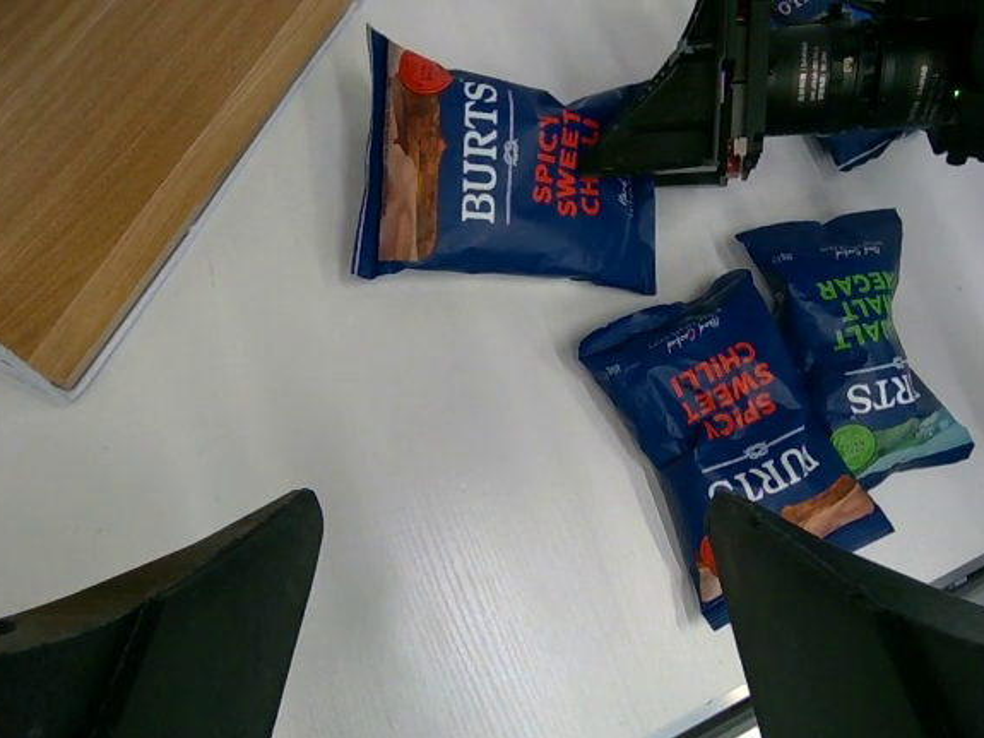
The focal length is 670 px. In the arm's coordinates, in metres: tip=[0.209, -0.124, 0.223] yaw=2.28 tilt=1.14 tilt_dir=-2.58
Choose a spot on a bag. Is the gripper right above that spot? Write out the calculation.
Bag: at (476, 189)
Going straight down, the gripper lands at: (397, 552)
Error right in the image: about 0.027 m
Error up in the image: about 0.198 m
Image right, in the arm's axes = (cos(yaw), sin(yaw)) = (cos(2.28), sin(2.28)) = (-0.651, 0.759)
Image up, in the arm's axes = (-sin(yaw), cos(yaw)) = (-0.759, -0.651)
Move = error right * image right + error up * image up = 0.027 * (-0.651, 0.759) + 0.198 * (-0.759, -0.651) = (-0.168, -0.108) m
Target = tip + move = (0.209, -0.124) + (-0.168, -0.108) = (0.041, -0.232) m
Distance to move = sqrt((-0.168)^2 + (-0.108)^2) = 0.200 m
Lined up (within 0.02 m)? 0.200 >= 0.02, so no
